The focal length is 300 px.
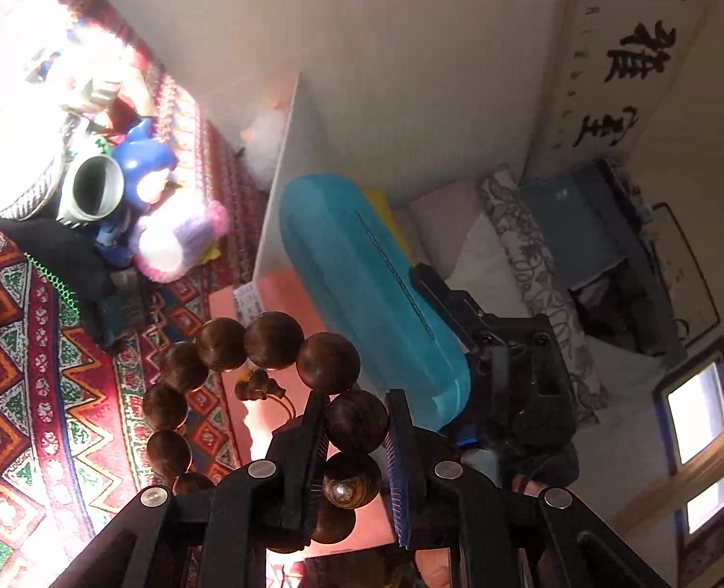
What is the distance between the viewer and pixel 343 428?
9.6cm

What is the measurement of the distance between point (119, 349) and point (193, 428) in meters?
0.093

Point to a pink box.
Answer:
(297, 294)

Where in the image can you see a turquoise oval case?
[363, 287]

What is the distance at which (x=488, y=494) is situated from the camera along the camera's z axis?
58 millimetres

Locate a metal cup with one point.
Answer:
(90, 188)

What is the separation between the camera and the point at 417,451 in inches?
3.14

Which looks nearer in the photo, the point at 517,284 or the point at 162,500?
the point at 162,500

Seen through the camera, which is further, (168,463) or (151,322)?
(151,322)

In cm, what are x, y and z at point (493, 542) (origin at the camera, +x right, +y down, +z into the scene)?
(2.7, 5.0, 4.3)

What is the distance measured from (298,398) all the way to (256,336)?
0.180 m

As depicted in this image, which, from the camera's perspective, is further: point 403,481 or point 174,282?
point 174,282

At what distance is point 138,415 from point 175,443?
83 millimetres

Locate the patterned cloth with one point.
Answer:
(50, 388)

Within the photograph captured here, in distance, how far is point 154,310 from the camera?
0.226 metres

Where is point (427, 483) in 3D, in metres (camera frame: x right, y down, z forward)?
(0.017, 0.049, 0.067)

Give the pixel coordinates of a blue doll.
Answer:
(144, 167)

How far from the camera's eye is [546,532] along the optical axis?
44 mm

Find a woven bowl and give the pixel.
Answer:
(21, 172)

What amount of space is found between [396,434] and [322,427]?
0.079 ft

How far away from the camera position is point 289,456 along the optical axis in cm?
7.8

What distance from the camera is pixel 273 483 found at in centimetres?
6.6

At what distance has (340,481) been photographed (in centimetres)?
9.5
